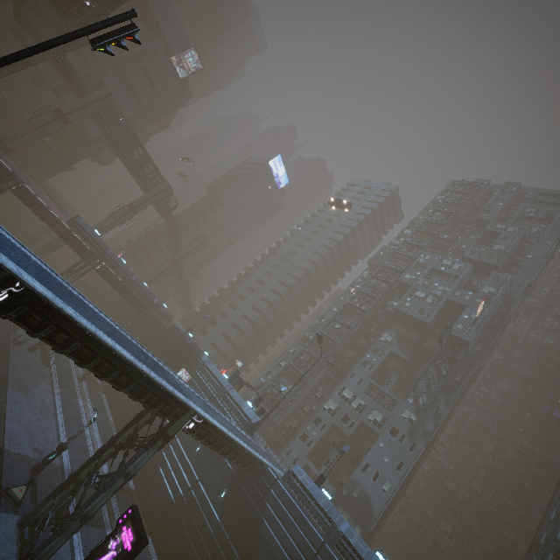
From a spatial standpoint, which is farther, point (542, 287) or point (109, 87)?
point (542, 287)

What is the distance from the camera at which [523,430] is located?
2090 inches

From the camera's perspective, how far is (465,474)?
169 feet

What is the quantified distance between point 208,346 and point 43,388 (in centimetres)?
3221

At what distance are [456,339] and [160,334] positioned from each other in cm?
4650

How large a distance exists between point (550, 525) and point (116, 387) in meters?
46.8

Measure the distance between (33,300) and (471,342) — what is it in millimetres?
48995

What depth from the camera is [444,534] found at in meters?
46.2

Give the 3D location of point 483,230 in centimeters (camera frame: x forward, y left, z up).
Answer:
(5834, -4239, 1030)

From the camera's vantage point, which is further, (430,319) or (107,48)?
(430,319)

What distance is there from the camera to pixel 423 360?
47062 mm

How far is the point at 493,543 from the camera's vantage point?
44.8m

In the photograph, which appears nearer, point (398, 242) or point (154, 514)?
point (154, 514)

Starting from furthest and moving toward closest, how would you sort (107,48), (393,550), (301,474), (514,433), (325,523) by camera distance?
(514,433) > (393,550) > (301,474) > (325,523) > (107,48)

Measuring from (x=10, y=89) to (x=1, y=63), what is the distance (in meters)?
59.7

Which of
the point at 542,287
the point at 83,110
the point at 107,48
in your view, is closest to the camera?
the point at 107,48

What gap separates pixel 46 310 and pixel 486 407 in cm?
7490

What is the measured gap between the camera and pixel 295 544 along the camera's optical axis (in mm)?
22734

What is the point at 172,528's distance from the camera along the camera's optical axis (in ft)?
86.9

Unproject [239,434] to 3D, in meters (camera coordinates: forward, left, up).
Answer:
(25.89, 3.76, -14.28)

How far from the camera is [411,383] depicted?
4628 centimetres

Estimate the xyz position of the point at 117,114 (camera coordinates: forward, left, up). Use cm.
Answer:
(5628, 3263, 3333)

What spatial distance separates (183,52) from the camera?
6375cm
